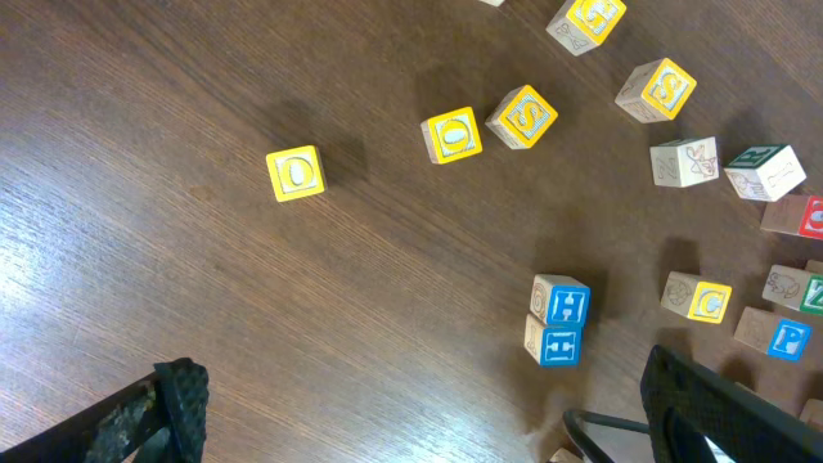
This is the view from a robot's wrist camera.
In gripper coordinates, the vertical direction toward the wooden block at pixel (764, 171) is down.
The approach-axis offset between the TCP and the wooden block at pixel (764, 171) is 220 mm.
